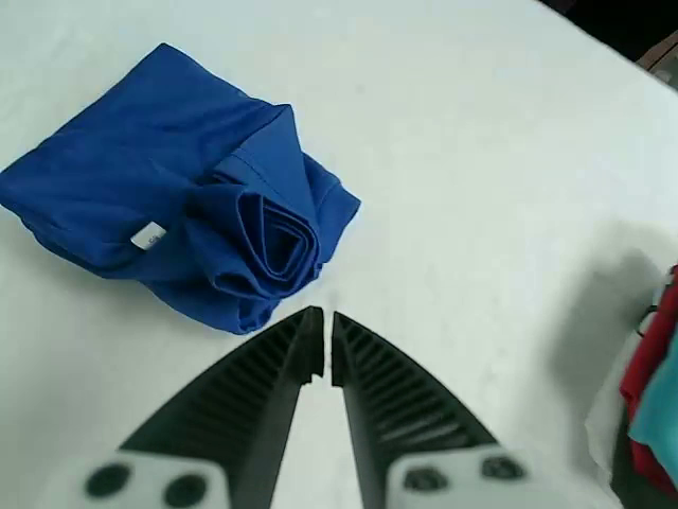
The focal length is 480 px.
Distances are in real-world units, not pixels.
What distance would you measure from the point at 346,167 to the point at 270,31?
0.115 metres

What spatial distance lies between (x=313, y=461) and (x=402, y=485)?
0.186 metres

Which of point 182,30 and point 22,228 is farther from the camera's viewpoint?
point 182,30

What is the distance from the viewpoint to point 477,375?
0.268 m

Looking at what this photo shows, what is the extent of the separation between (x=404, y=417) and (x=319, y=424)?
0.170 meters

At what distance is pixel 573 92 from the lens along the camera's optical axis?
35.3 cm

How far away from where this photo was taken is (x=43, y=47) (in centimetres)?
29.9

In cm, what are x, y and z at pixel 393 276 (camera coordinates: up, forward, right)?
(-1.3, 28.1, 2.6)

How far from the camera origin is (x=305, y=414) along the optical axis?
25.0cm

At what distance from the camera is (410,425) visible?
0.089m

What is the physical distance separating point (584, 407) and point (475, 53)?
251 mm

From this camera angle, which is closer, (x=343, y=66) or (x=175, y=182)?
(x=175, y=182)

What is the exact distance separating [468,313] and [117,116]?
238 mm

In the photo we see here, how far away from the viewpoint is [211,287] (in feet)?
0.810

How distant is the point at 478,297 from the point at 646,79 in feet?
0.776

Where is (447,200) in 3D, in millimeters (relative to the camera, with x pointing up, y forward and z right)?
(34, 305, 63)

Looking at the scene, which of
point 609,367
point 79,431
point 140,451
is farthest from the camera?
point 609,367

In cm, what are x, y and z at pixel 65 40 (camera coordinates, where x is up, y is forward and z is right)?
(13.6, 30.2, -18.0)

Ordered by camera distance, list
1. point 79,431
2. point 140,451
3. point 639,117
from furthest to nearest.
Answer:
point 639,117 → point 79,431 → point 140,451

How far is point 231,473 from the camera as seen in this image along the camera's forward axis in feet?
0.255

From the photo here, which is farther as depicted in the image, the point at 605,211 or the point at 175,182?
the point at 605,211

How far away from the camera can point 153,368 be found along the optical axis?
0.807ft

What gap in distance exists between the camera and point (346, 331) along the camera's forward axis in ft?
0.397
